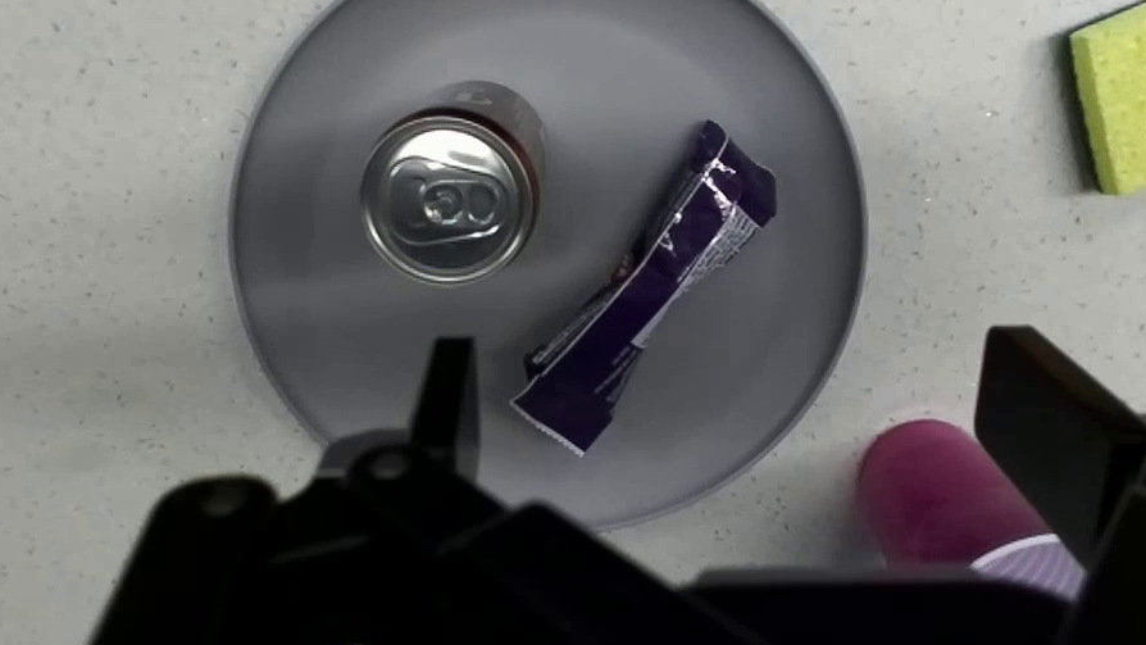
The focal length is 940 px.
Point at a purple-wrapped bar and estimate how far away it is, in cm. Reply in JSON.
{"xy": [646, 286], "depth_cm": 37.3}
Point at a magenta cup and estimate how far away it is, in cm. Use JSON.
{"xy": [936, 493], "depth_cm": 37.1}
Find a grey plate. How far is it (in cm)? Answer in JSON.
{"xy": [750, 366], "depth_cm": 41.6}
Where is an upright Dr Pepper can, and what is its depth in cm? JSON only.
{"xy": [450, 196], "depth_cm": 29.0}
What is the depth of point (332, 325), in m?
0.412
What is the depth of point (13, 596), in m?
0.461
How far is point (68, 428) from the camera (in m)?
0.432
